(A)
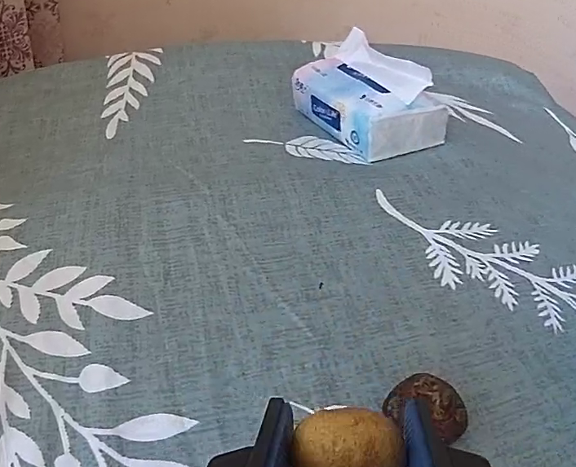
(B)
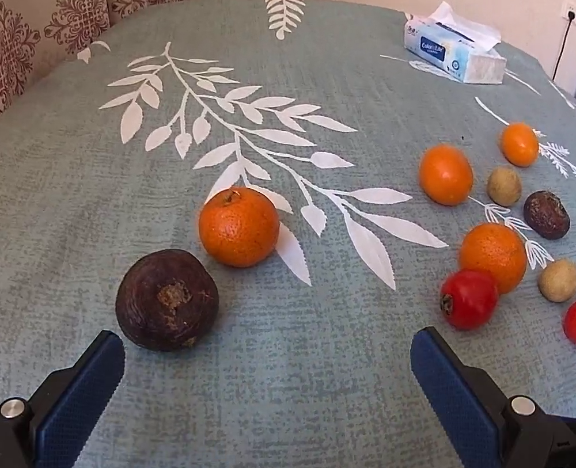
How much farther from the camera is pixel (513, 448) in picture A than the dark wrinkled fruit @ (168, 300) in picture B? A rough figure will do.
89 mm
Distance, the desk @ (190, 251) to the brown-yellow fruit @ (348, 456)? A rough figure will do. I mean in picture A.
239 mm
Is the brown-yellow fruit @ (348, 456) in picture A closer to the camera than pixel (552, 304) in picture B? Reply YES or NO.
YES
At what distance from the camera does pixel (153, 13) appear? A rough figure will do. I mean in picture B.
454 mm
